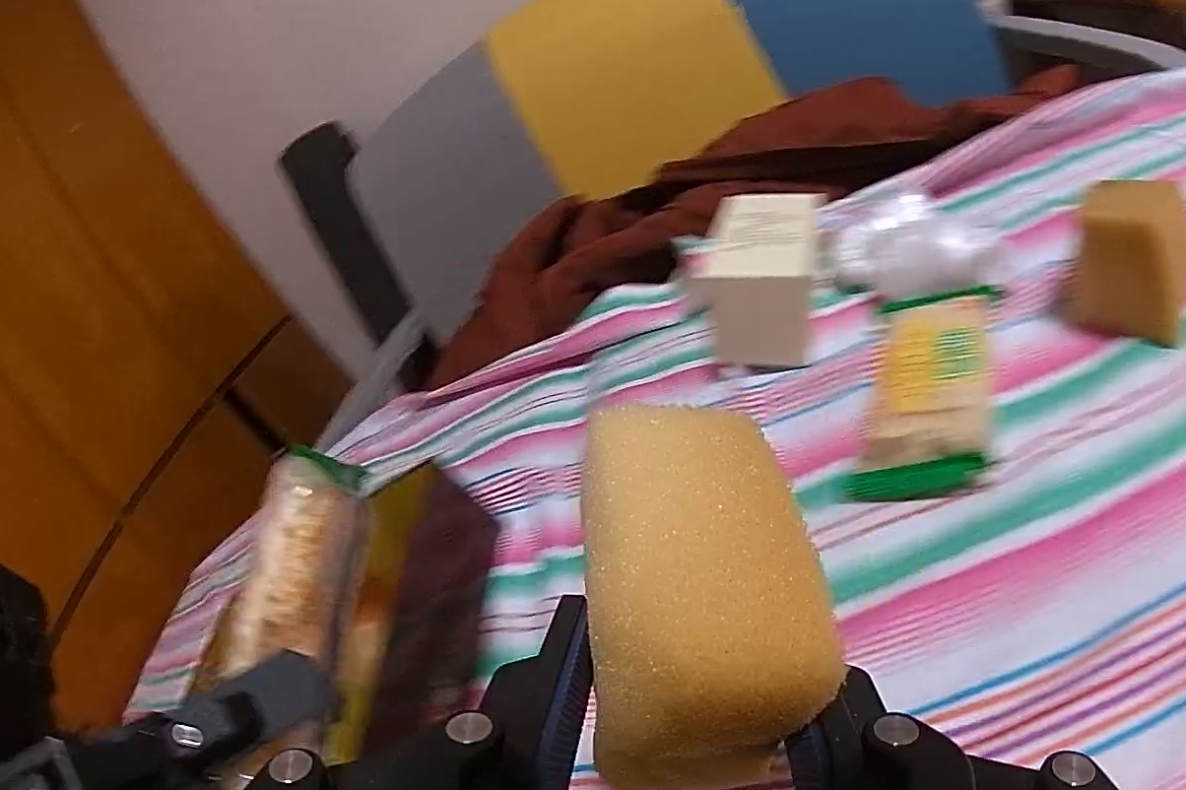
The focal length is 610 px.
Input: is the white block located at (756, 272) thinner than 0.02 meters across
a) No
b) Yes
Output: a) No
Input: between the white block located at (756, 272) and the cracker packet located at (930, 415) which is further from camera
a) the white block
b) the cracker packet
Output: a) the white block
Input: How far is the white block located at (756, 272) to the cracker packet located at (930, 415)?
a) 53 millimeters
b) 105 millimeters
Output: b) 105 millimeters
